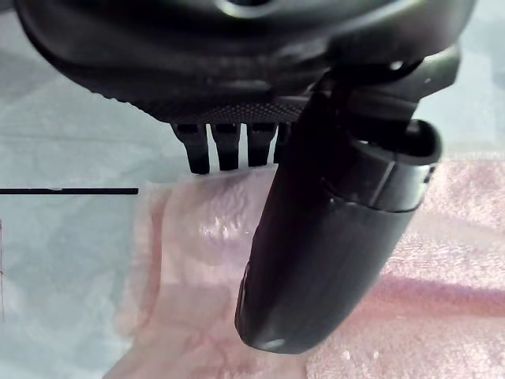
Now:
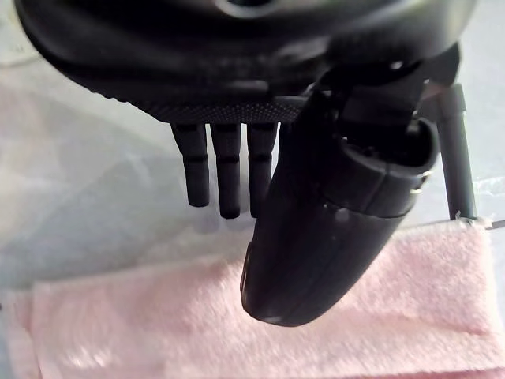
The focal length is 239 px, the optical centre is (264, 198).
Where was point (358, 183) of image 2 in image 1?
on the gripper
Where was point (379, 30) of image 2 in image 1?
on the gripper
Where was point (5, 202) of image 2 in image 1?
hidden
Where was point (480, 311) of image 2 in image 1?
out of view
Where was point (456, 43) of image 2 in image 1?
on the gripper
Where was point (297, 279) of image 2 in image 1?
on the gripper
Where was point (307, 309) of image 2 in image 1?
on the gripper
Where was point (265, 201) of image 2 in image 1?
on the gripper
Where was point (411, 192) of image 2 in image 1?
on the gripper
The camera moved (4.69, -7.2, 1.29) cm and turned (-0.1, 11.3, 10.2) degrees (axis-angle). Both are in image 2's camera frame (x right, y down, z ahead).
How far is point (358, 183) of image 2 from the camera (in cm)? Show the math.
Same point in image 1: it moves with the camera, so can't triangulate
Estimated depth ≈ 4.7 cm
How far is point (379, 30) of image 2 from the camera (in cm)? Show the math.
Same point in image 1: it moves with the camera, so can't triangulate
Estimated depth ≈ 4.0 cm
